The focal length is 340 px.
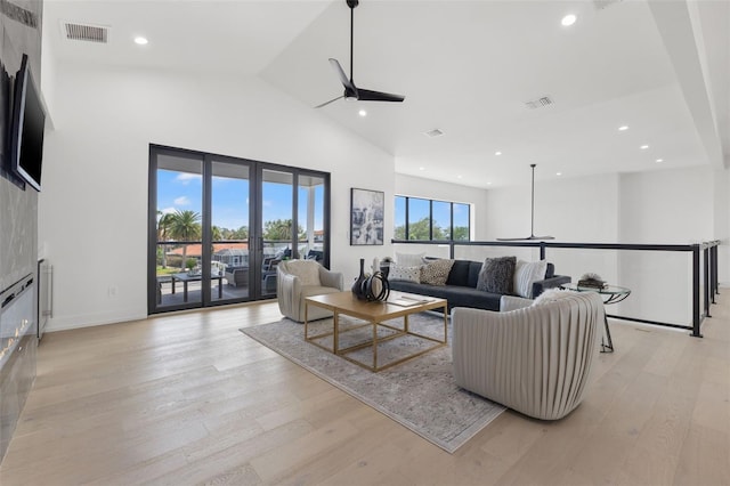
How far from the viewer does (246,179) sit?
5.57 meters

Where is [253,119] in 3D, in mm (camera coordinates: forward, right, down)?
(5520, -1814, -2019)

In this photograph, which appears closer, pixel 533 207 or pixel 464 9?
pixel 464 9

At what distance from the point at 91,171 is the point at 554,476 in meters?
5.36

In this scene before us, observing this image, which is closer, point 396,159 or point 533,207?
point 396,159

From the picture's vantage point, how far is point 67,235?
159 inches

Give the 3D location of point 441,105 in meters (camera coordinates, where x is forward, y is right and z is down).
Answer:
(5.40, 1.23, -2.19)

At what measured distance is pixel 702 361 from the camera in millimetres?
3018

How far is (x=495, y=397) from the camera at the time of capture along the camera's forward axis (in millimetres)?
2221

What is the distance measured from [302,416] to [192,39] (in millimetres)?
4373

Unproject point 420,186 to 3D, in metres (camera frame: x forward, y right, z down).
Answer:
(9.79, 1.60, -1.63)

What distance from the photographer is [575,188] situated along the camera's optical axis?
9.80 meters

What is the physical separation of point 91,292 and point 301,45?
4.13 metres

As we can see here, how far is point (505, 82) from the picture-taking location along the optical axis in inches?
179

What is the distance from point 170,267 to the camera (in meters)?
4.88

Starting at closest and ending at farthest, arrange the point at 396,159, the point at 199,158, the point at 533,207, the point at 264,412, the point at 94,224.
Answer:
the point at 264,412
the point at 94,224
the point at 199,158
the point at 396,159
the point at 533,207

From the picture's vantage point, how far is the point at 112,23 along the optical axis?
349cm

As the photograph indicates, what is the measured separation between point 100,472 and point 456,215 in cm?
1078

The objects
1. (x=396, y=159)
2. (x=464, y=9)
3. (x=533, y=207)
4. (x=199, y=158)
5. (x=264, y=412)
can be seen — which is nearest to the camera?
(x=264, y=412)

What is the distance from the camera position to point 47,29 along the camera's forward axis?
3383 mm

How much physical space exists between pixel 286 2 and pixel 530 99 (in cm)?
349

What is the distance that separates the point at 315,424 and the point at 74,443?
4.27 ft

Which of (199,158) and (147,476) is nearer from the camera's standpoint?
(147,476)
